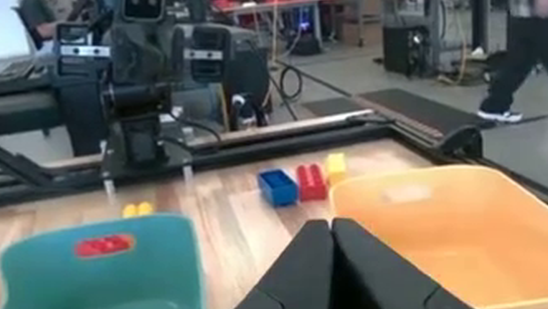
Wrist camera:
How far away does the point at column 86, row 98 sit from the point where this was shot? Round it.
About 110 cm.
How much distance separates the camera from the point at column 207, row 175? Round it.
74 cm from the camera.
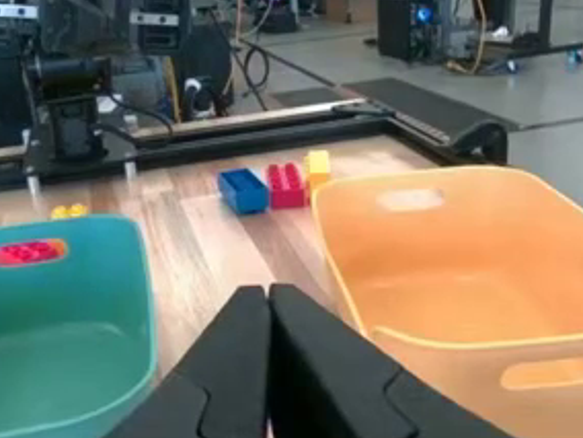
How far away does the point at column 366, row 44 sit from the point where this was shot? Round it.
About 539 cm.
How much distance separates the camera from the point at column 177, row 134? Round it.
80 cm from the camera.
